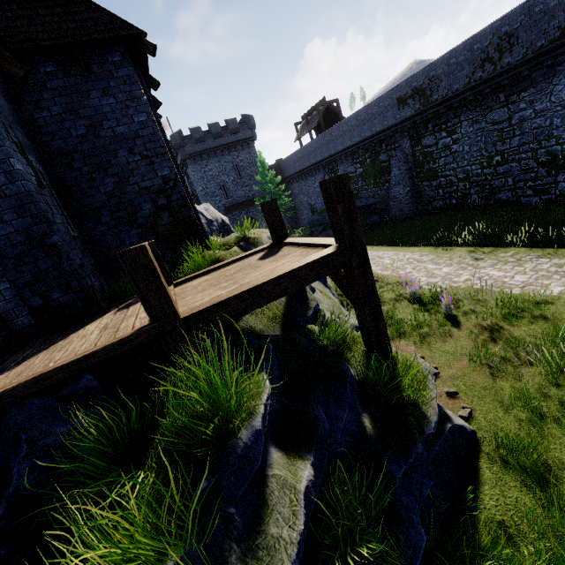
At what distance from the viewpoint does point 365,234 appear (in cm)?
2425

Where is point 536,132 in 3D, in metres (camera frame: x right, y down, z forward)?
(14.52, -8.56, 16.16)

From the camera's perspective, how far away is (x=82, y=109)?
739cm

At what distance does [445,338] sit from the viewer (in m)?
7.82

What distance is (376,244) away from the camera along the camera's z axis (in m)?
20.1

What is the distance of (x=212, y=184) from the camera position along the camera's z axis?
39.4 meters

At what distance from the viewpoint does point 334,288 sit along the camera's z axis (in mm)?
13500

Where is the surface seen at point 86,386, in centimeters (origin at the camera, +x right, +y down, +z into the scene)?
(-278, 147, 400)

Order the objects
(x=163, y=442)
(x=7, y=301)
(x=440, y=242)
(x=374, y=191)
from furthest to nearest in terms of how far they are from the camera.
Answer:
1. (x=374, y=191)
2. (x=440, y=242)
3. (x=7, y=301)
4. (x=163, y=442)

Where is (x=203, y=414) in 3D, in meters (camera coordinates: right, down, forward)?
(-0.75, 1.25, 2.68)

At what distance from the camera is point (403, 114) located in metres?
22.5

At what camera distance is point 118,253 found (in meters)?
3.24

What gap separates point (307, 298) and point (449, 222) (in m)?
16.1

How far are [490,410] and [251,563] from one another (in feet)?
17.7

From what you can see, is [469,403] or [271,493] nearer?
[271,493]

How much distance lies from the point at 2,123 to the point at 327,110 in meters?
35.7

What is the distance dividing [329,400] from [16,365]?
14.5 feet

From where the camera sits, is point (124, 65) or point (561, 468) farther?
point (124, 65)

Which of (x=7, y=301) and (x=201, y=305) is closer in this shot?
(x=201, y=305)

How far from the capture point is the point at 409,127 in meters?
22.6

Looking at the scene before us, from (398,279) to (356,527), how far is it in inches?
440

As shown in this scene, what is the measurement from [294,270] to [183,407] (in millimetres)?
2263

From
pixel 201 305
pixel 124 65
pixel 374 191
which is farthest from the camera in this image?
pixel 374 191
